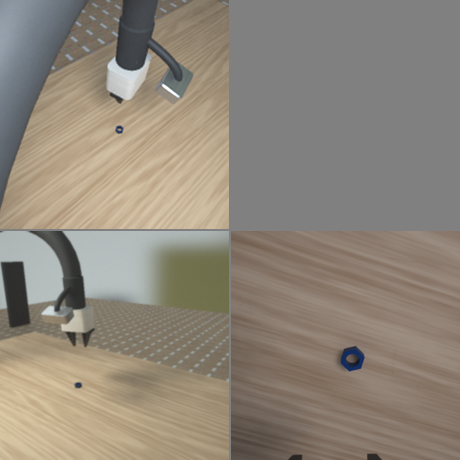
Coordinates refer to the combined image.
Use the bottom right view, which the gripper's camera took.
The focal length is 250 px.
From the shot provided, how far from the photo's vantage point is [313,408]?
24.9 cm

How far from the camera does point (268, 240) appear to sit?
0.200 meters

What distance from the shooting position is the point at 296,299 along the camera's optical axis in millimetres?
215

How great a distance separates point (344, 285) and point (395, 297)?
45 mm

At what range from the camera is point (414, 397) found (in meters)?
0.244

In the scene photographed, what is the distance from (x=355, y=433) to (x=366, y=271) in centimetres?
16.2

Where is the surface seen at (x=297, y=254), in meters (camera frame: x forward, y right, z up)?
(0.203, -0.039, 0.075)

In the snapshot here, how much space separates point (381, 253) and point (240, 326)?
0.454 feet

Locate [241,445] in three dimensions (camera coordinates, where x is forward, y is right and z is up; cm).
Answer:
(26.3, -11.0, -10.6)

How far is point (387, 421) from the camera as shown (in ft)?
0.830

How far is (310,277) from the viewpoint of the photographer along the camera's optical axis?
0.686 feet

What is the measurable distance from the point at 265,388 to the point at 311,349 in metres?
0.061

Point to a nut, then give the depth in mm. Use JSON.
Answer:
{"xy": [352, 364], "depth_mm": 228}

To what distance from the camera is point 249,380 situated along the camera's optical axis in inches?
9.42

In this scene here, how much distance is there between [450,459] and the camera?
26.8 cm
